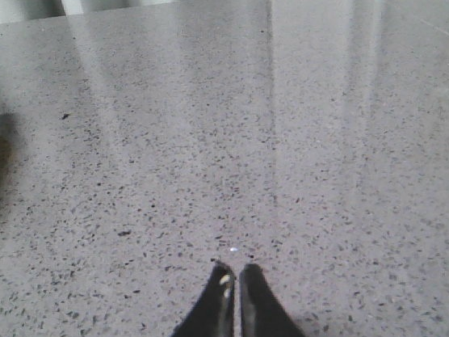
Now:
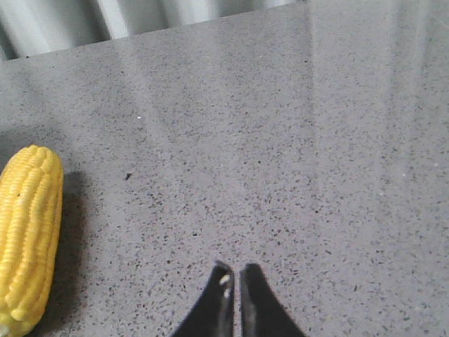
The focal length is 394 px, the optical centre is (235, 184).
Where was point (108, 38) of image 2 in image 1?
[63, 14]
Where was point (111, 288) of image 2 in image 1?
[29, 208]
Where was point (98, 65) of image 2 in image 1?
[49, 33]
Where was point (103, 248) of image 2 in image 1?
[27, 174]
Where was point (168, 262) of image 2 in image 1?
[98, 184]
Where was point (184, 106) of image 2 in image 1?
[135, 63]
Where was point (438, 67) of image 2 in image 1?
[389, 35]
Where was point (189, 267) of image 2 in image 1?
[121, 188]
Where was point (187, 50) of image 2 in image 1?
[144, 23]
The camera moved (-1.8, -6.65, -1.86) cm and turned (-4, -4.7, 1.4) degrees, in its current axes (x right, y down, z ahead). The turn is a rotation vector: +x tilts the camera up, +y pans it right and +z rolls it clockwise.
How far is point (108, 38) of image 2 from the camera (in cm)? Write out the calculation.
Same point in image 1: (63, 14)
Lens distortion: small
With the camera's turn undone = (63, 14) rotated by (4, 4.7, -1.4) degrees = (91, -10)
Parallax in y = -10 − 38 = -48 px
Pixels from centre = -10 − 184 = -194 px
Depth = (focal length × move down − pixels from centre × move ahead) ÷ parallax = (394 × (-6.65) − (-194) × (-1.86)) ÷ (-48) = (-2620.1 − 360.84) ÷ (-48) = -2980.94 ÷ (-48) = 62.1 cm
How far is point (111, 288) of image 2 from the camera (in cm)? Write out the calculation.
Same point in image 1: (29, 208)
Lens distortion: small
With the camera's turn undone = (29, 208) rotated by (4, 4.7, -1.4) degrees = (69, 185)
Parallax in y = 185 − 288 = -103 px
Pixels from centre = 185 − 184 = 1 px
Depth = (focal length × move down − pixels from centre × move ahead) ÷ parallax = (394 × (-6.65) − 1 × (-1.86)) ÷ (-103) = (-2620.1 − (-1.86)) ÷ (-103) = -2618.24 ÷ (-103) = 25.4 cm
